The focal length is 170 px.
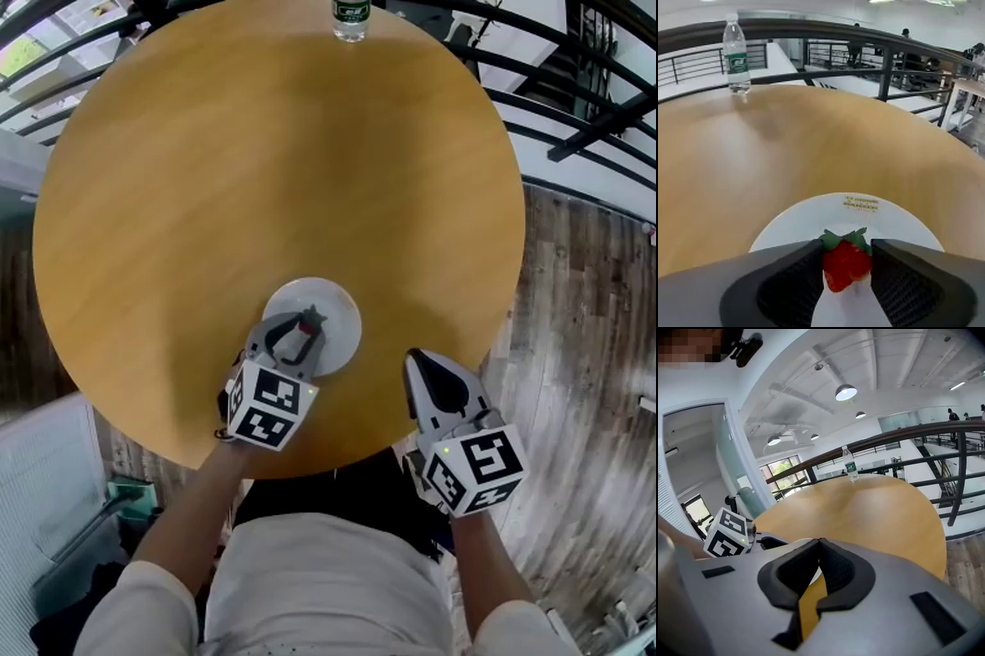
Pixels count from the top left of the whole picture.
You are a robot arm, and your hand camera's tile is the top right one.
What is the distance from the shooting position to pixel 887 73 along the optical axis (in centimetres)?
97.3

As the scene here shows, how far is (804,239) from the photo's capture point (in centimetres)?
13.1

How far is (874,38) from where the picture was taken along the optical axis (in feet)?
2.555

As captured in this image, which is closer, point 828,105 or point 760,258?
point 760,258

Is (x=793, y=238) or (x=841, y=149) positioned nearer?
(x=793, y=238)

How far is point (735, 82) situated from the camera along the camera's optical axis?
1.488 ft

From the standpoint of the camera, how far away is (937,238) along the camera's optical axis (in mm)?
130

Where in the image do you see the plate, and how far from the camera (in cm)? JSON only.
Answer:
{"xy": [852, 205], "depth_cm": 15.6}

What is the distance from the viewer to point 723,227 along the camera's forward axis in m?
0.147

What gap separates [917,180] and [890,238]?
99 mm

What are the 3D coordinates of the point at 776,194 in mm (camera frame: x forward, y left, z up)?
(181, 47, -32)

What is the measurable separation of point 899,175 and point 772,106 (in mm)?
327

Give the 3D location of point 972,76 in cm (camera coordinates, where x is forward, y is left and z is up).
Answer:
(198.8, -238.7, 140.2)

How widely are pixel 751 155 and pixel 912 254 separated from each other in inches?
8.86

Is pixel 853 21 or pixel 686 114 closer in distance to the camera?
pixel 686 114

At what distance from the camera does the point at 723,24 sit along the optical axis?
460 mm

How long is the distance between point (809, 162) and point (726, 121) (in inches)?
8.72

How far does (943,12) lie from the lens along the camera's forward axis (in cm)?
348.3

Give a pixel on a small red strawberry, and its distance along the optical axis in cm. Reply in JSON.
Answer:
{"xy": [847, 262], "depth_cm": 9.9}

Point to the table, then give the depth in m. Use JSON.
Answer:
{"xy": [740, 155], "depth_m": 0.238}
